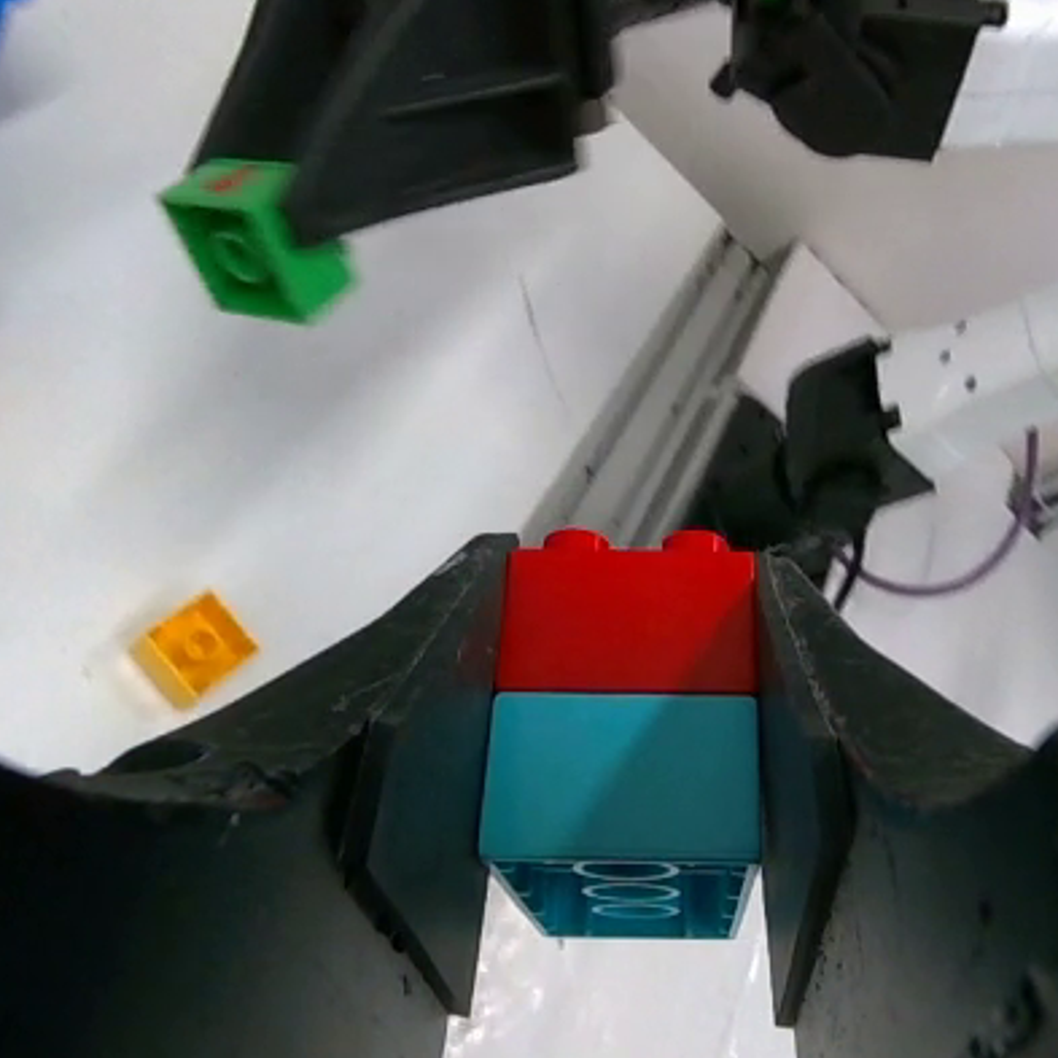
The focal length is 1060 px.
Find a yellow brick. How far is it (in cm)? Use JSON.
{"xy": [192, 647], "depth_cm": 39.9}
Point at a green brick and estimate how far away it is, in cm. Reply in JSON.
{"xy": [232, 230], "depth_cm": 23.0}
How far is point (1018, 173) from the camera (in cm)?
74.9
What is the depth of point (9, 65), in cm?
47.6
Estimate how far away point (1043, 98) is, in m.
0.359
